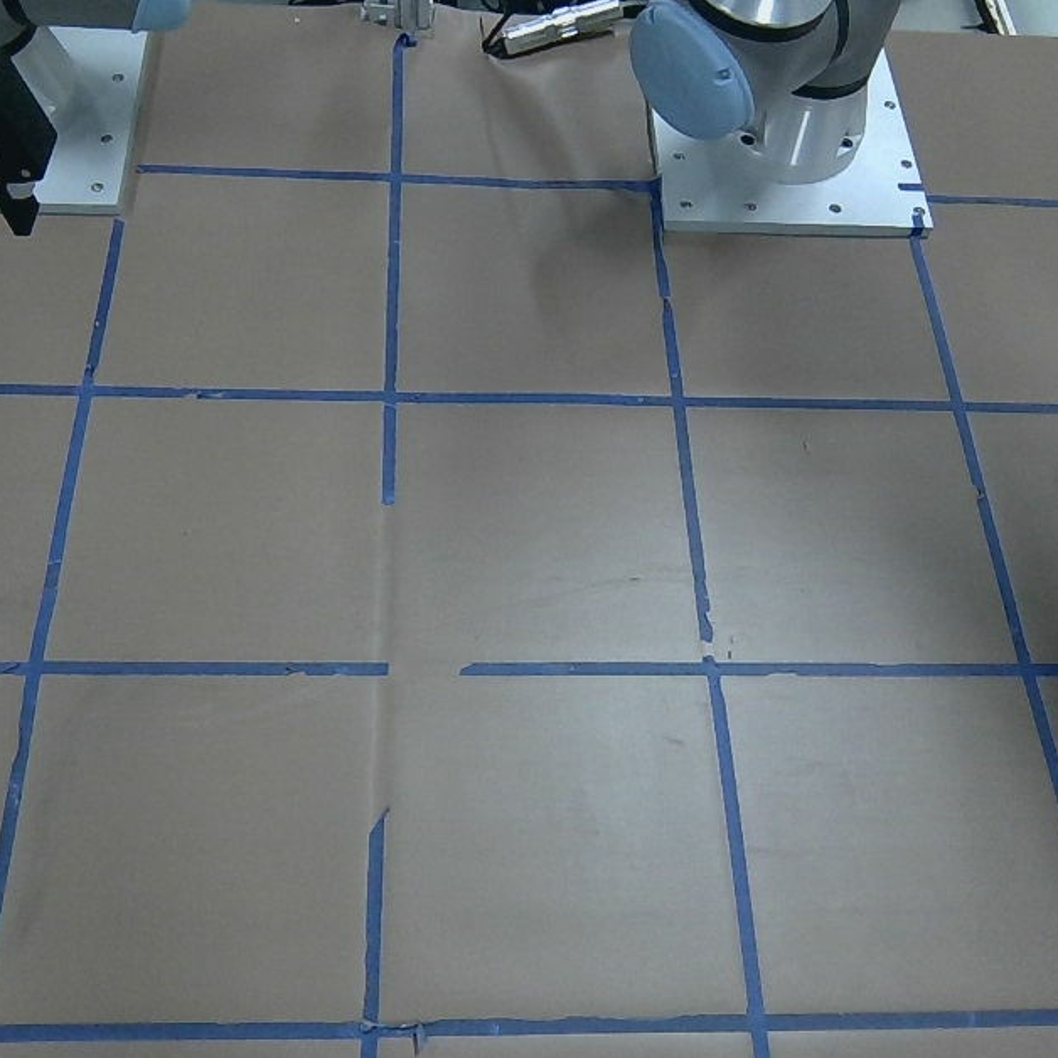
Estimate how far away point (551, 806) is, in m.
0.806
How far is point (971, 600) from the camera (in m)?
0.901
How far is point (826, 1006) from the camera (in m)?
0.751
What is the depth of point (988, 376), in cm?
101.2
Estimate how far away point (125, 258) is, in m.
1.031
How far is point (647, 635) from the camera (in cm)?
87.5
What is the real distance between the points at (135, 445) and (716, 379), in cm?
48.3
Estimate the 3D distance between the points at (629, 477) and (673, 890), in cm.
32.1
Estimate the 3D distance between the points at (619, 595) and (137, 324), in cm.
46.4
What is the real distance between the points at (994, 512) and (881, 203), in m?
0.324
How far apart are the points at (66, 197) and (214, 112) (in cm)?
17.2
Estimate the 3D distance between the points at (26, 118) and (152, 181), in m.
0.561
